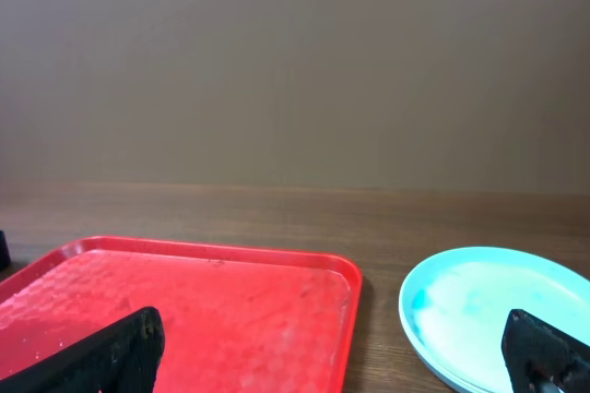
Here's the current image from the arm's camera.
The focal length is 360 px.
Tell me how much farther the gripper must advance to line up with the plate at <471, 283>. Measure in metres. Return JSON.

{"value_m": 0.232}

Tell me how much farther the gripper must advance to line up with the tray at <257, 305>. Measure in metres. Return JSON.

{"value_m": 0.218}

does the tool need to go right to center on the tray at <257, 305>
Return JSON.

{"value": false}

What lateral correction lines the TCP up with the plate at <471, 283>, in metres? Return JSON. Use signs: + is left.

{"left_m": -0.145}

